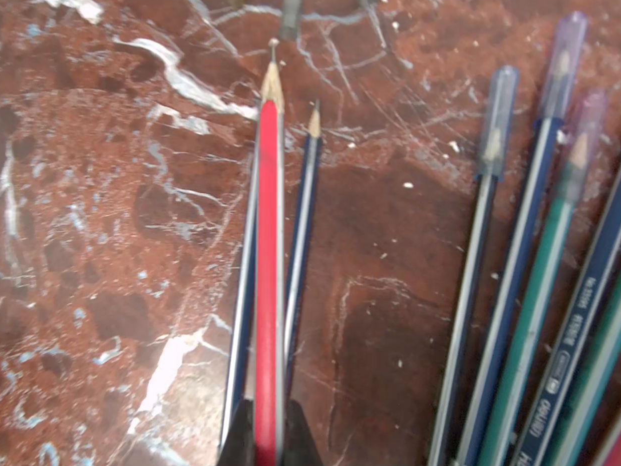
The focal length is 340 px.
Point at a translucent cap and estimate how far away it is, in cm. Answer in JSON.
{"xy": [504, 81], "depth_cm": 14.2}
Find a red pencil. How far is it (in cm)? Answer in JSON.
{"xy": [268, 396], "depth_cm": 8.4}
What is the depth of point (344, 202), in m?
0.153
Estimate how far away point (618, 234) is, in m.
0.124
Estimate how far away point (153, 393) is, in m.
0.154
